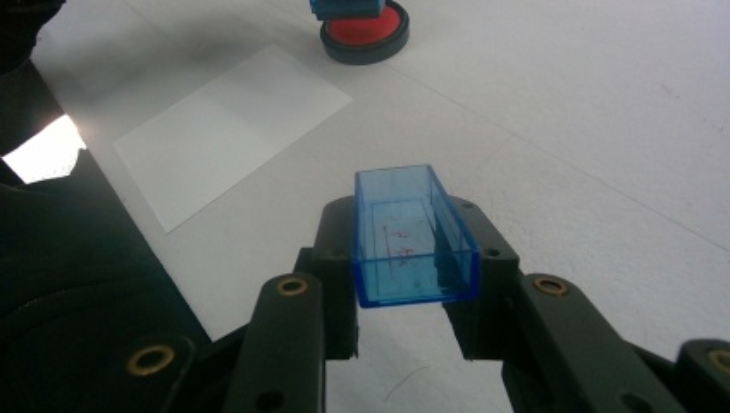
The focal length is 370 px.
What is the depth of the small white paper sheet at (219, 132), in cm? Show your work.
True size ~ 14.5 cm
Edge pixels: (140, 188), (308, 70)
Size in pixels = sqrt((308 - 140)**2 + (188 - 70)**2) = 205 px
Depth = focal length * true size / size in pixels = 370 * 14.5 / 205 = 26.2 cm
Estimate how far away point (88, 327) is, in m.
0.185
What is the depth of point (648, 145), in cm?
20.4
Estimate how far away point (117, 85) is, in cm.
31.3
